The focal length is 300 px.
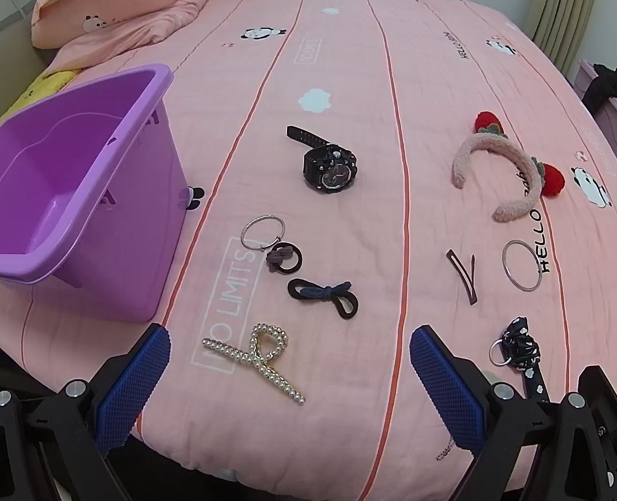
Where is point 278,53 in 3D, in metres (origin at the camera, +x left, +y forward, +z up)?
(0.062, 0.583, 0.454)

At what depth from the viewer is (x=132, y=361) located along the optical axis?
79 millimetres

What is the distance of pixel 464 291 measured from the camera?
0.31 metres

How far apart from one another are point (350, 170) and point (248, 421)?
0.31 m

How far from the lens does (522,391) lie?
247mm

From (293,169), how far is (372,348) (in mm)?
254

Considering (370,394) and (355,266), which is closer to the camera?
(370,394)

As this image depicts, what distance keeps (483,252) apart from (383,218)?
138 mm

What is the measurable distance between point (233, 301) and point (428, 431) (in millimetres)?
247

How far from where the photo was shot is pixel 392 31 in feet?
2.15

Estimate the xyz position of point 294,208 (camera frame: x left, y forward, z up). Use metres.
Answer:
(0.018, 0.369, 0.053)

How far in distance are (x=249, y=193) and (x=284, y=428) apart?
0.28 m

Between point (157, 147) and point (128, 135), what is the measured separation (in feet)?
0.25

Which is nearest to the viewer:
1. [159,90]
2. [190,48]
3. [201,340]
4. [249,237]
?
[159,90]

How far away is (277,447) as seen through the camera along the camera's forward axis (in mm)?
239

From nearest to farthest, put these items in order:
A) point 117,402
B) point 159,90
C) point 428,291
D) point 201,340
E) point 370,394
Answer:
point 117,402
point 159,90
point 370,394
point 201,340
point 428,291

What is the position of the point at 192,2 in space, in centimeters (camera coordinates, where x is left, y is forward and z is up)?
(42.5, 77.5, 94.1)

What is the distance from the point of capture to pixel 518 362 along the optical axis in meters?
0.25

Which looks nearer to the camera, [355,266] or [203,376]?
[203,376]

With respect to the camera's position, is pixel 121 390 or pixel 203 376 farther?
pixel 203 376

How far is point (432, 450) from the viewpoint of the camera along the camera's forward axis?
0.756 ft

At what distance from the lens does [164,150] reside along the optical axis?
0.917ft

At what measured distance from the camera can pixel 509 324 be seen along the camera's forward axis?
287 mm
